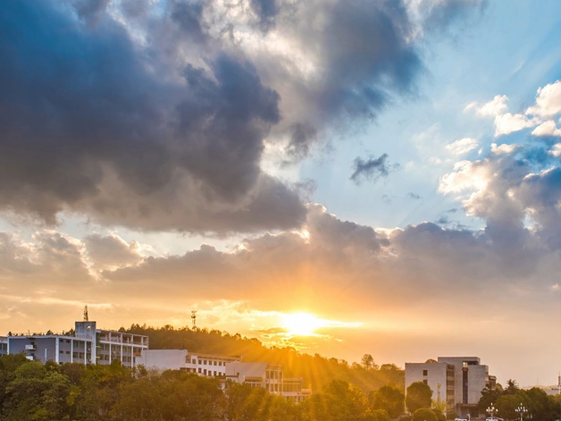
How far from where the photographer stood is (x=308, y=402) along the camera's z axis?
49959 millimetres

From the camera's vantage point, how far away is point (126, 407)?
4515 centimetres

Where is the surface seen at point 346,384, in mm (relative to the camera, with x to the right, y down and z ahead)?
(5090, 13384, 50938)

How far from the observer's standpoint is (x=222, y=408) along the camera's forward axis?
46512 mm

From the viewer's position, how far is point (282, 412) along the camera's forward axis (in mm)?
46935

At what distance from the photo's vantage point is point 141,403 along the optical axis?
4536cm

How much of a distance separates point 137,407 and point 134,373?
26.0 m

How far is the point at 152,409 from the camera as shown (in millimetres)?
45279

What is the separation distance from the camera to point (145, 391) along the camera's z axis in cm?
4561

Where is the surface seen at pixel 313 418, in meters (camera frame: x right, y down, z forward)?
(2.40, 15.00, 48.01)

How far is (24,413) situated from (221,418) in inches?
533

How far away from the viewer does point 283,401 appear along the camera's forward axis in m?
49.0

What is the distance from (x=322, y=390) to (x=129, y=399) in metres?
14.8

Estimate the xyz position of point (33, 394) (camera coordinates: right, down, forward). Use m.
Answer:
(-17.32, 12.95, 48.41)

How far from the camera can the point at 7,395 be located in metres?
49.5

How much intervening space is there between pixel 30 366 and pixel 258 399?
17298 millimetres

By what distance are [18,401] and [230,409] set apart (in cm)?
1521

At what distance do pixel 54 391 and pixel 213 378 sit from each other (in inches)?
436
